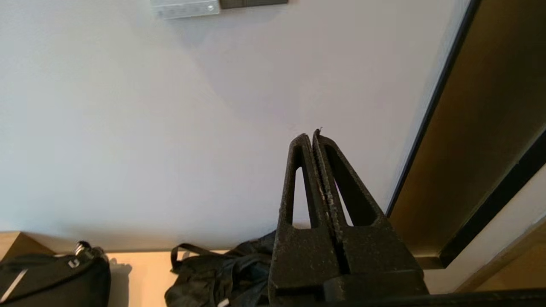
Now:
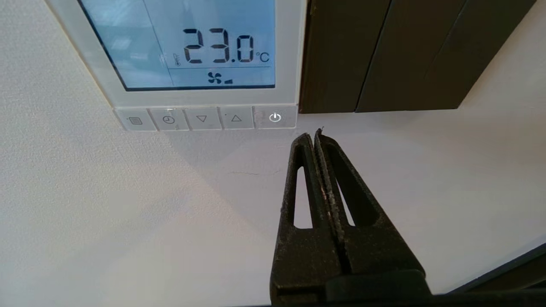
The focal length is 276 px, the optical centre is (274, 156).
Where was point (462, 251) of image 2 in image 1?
[375, 128]
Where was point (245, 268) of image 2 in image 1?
[237, 143]
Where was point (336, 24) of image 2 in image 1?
out of view
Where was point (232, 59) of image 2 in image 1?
out of view
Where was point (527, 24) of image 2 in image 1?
out of view
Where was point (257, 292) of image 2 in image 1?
[249, 177]
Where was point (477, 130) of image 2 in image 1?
[325, 13]
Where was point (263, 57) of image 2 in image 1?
out of view
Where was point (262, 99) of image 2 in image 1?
out of view
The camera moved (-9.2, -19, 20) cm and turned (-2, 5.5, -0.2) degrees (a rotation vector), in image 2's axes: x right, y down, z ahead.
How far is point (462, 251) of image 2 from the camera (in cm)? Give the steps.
Same point in image 1: (375, 128)
Lens distortion: small
Without the rotation = (375, 128) rotated by (2, -5.5, 0.2) degrees = (346, 119)
Parallax in y = 119 - 251 = -132 px
Pixels from centre = 119 - 156 = -37 px
Depth = (focal length * move down - pixels from centre * move ahead) / parallax = (276 * (-19) - (-37) * 20) / (-132) = (-5244 - (-740)) / (-132) = -4504 / (-132) = 34.1 cm
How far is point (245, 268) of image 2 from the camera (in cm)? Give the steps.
Same point in image 1: (237, 143)
Lens distortion: small
Without the rotation = (237, 143) rotated by (2, -5.5, 0.2) degrees = (210, 133)
Parallax in y = 133 - 268 = -135 px
Pixels from centre = 133 - 156 = -23 px
Depth = (focal length * move down - pixels from centre * move ahead) / parallax = (276 * (-19) - (-23) * 20) / (-135) = (-5244 - (-460)) / (-135) = -4784 / (-135) = 35.4 cm
